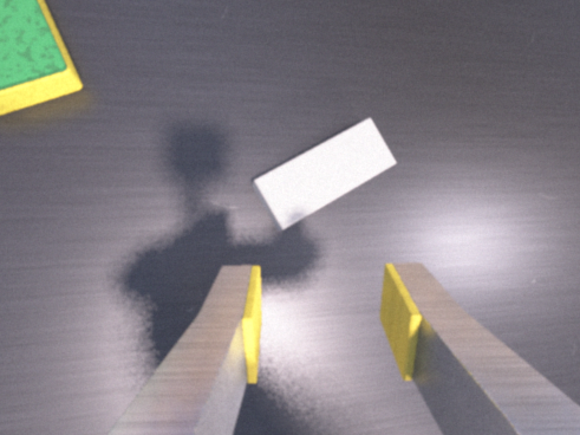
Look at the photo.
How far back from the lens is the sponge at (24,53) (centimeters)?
20.7

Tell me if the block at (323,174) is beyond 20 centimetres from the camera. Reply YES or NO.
YES.

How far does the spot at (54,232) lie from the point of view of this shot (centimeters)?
22.7

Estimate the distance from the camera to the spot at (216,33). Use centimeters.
26.3

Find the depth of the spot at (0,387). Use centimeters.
21.2

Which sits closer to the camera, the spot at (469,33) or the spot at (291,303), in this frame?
spot at (291,303)

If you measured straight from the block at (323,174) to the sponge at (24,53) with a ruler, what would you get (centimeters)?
19.3

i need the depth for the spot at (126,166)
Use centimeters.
24.0

